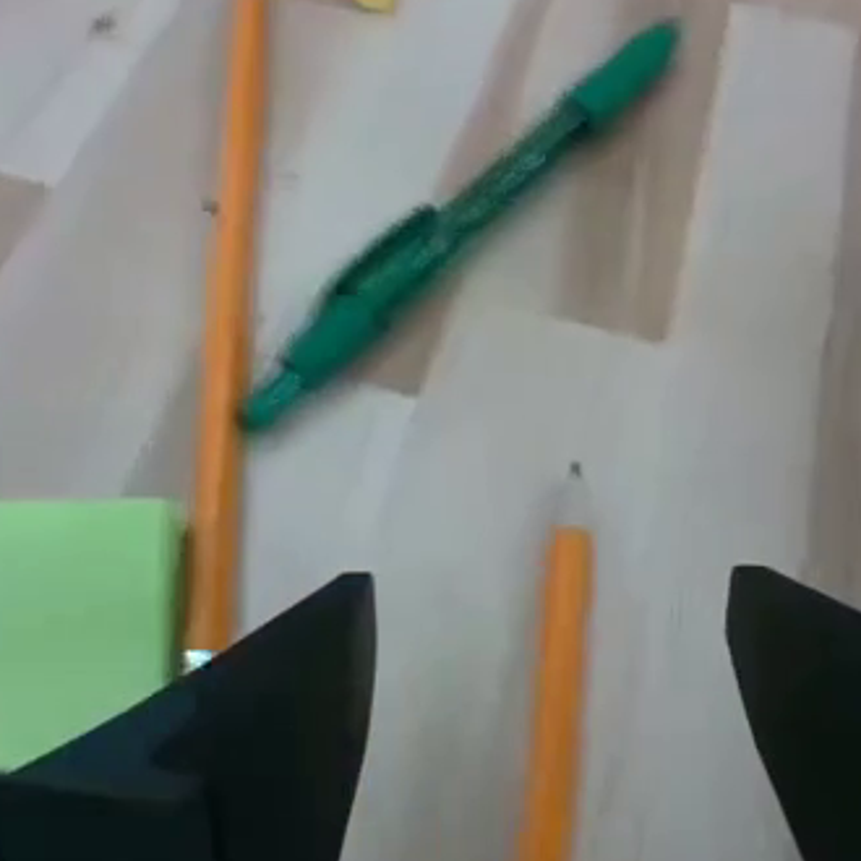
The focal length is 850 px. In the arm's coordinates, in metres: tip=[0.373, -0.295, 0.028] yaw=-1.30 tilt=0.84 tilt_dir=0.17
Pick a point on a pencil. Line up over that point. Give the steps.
Pencil: pixel (557, 713)
Going straight down, the gripper lands at: (510, 668)
Gap right in the picture ≈ 0.007 m
Gap up in the picture ≈ -0.007 m
Picture right, in the arm's axes = (cos(yaw), sin(yaw)) = (cos(-1.30), sin(-1.30)) = (0.267, -0.964)
Picture up, in the arm's axes = (-sin(yaw), cos(yaw)) = (0.964, 0.267)
Move = gap right × picture right + gap up × picture up = 0.007 × (0.267, -0.964) + (-0.007) × (0.964, 0.267) = (-0.005, -0.009) m
Goal = tip + move = (0.373, -0.295) + (-0.005, -0.009) = (0.368, -0.304) m
Length of the move = √((-0.005)² + (-0.009)²) = 0.010 m
Already lined up (within 0.02 m)? 0.010 < 0.02, so yes
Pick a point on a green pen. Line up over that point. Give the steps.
Green pen: pixel (384, 283)
Going straight down, the gripper lands at: (510, 668)
Gap right in the picture ≈ -0.024 m
Gap up in the picture ≈ 0.071 m
Picture right, in the arm's axes = (cos(yaw), sin(yaw)) = (cos(-1.30), sin(-1.30)) = (0.267, -0.964)
Picture up, in the arm's axes = (-sin(yaw), cos(yaw)) = (0.964, 0.267)
Move = gap right × picture right + gap up × picture up = -0.024 × (0.267, -0.964) + 0.071 × (0.964, 0.267) = (0.062, 0.042) m
Goal = tip + move = (0.373, -0.295) + (0.062, 0.042) = (0.435, -0.253) m
Length of the move = √(0.062² + 0.042²) = 0.075 m
Already lined up (within 0.02 m)? 0.075 ≥ 0.02, so no
